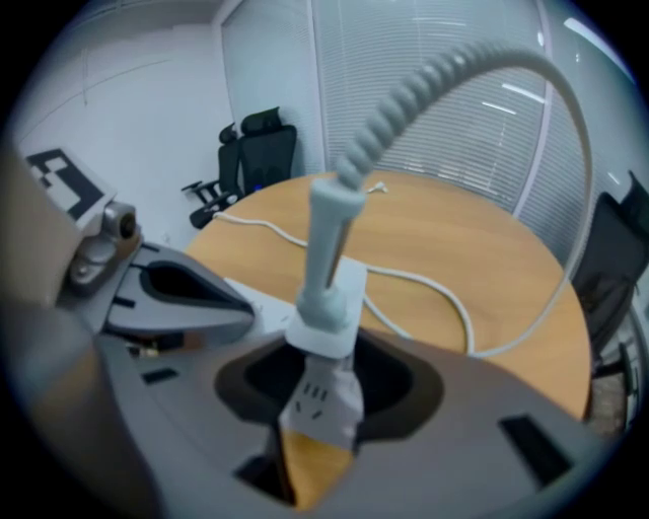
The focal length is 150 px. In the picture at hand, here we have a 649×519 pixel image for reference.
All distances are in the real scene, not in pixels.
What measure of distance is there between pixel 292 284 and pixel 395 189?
1.491 feet

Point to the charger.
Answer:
(330, 309)

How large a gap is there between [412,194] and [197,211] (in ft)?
6.130

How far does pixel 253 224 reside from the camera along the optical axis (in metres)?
0.320

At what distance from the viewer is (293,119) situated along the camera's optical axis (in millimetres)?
801

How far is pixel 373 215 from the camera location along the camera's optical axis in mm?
316

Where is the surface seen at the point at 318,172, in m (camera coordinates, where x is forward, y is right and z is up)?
(0.966, -0.069, 0.563)

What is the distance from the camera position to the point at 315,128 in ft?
2.540

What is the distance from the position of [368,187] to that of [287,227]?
1.068 ft

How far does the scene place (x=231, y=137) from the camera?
105.0 centimetres

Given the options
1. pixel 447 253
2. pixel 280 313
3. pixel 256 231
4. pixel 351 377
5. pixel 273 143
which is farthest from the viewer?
pixel 273 143

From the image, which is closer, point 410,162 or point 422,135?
point 422,135

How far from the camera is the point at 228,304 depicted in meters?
0.103

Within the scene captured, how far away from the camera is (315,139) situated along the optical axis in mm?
824

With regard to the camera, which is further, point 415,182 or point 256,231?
point 415,182

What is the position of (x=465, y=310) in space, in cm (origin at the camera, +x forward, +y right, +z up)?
(14.3, 16.7, -6.8)

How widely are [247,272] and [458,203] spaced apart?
23.21 inches

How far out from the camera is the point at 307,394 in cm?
8.3
